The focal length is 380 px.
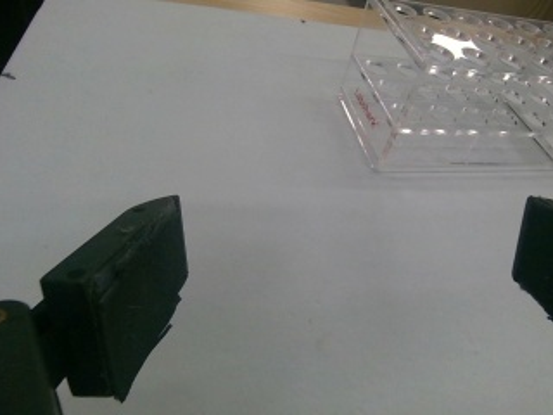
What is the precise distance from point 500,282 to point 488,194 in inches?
2.68

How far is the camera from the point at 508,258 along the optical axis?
19.6 cm

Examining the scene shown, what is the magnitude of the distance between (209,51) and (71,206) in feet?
0.54

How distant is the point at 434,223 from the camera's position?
0.20 meters

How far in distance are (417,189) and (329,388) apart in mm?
131

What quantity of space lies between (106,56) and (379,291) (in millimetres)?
232

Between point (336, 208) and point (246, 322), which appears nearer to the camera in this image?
point (246, 322)

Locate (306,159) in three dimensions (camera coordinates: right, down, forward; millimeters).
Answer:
(19, -28, 224)

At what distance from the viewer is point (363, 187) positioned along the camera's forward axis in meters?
0.21

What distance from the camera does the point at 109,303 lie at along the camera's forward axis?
0.07 metres

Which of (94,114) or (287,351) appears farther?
(94,114)

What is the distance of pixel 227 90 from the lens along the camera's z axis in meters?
0.26

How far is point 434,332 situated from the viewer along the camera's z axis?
161mm

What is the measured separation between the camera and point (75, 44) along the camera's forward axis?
10.40 inches

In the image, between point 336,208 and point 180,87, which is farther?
point 180,87

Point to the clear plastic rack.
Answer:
(464,111)

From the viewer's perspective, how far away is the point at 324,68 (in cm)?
29.9

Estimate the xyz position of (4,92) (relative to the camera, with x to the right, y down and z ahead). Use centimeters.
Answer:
(-15.0, -6.4, 22.2)
